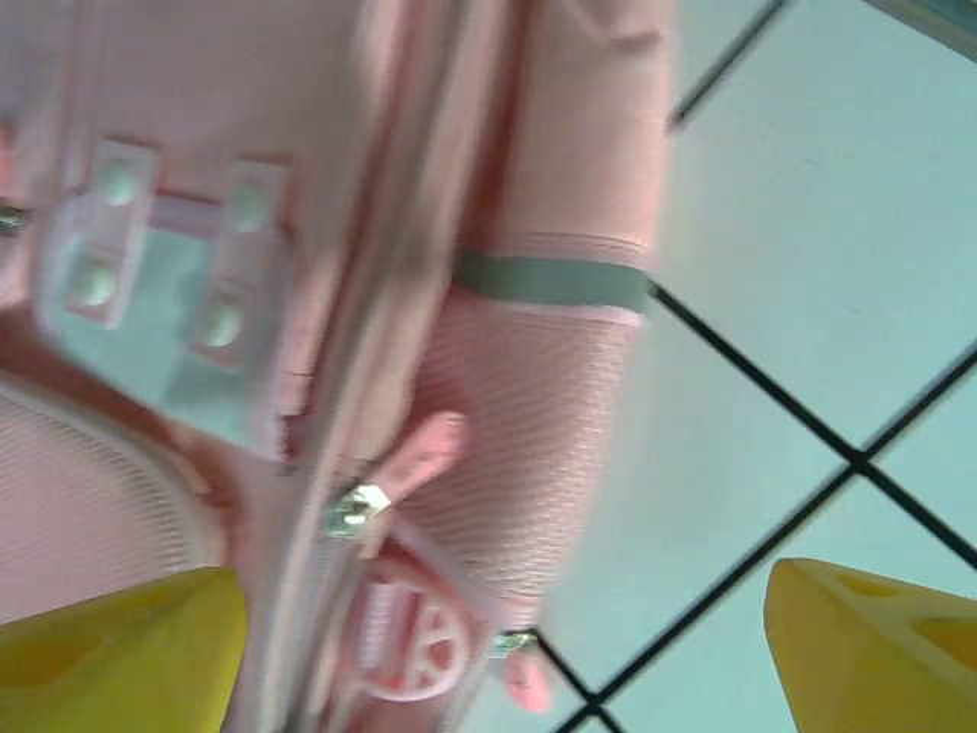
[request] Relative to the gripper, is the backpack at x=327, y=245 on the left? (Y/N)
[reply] Y
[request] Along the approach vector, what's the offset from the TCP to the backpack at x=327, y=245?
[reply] Roughly 3.4 inches.
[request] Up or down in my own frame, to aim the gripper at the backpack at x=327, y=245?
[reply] Up.
